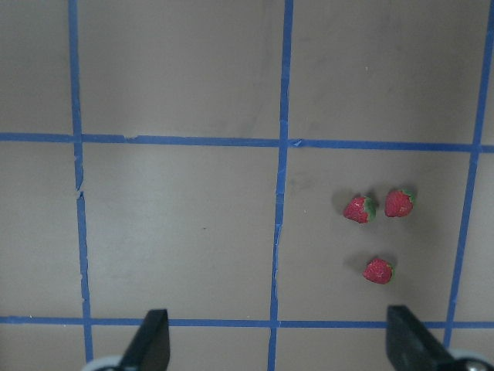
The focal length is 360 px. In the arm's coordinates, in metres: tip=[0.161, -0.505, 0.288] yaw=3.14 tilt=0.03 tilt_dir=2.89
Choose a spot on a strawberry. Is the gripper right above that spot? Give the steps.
Strawberry: at (380, 272)
Spot straight below the gripper: (253, 208)
Offset right in the picture ~ 0.149 m
Offset up in the picture ~ -0.079 m
Picture right, in the arm's axes = (cos(yaw), sin(yaw)) = (cos(3.14), sin(3.14)) = (-1.000, 0.002)
Picture up, in the arm's axes = (-sin(yaw), cos(yaw)) = (-0.002, -1.000)
Move = offset right * picture right + offset up * picture up = 0.149 * (-1.000, 0.002) + (-0.079) * (-0.002, -1.000) = (-0.149, 0.079) m
New position = tip + move = (0.161, -0.505) + (-0.149, 0.079) = (0.012, -0.426) m
Length of the move = sqrt((-0.149)**2 + 0.079**2) = 0.169 m
Lined up (within 0.02 m)? 0.169 >= 0.02, so no
